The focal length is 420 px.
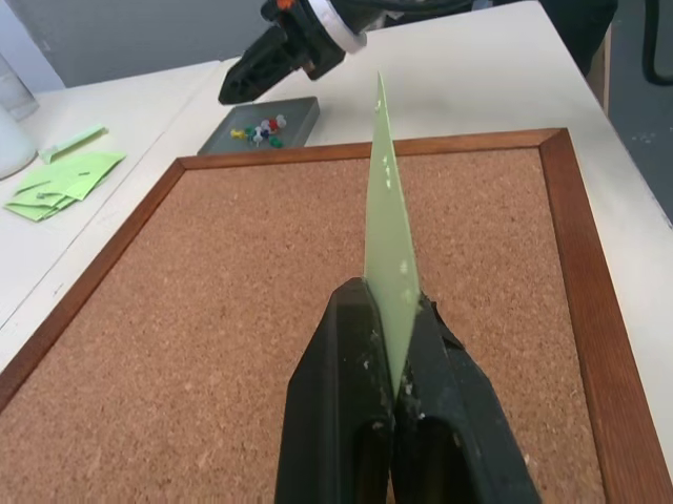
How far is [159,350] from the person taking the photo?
0.680 ft

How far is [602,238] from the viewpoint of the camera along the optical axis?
0.648 feet

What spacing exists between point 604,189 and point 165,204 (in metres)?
0.29

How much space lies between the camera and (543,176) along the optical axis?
23.5 cm

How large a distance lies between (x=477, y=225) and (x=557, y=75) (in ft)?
0.64

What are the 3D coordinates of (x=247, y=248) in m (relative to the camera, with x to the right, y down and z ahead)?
(-0.053, -0.004, 0.249)

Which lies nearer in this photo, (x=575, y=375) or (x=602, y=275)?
(x=575, y=375)

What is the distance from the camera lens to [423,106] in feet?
1.09

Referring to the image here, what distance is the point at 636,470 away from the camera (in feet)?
0.42

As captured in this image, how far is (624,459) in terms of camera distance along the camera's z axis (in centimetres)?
13.1

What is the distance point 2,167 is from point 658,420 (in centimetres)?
58.9

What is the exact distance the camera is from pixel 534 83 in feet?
1.05

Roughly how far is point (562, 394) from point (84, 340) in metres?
0.23

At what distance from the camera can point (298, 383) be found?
0.07m

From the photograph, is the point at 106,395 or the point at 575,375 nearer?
the point at 575,375

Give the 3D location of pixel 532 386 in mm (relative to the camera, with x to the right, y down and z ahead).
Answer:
(74, 49, 153)

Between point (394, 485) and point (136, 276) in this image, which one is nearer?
point (394, 485)

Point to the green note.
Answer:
[391,247]
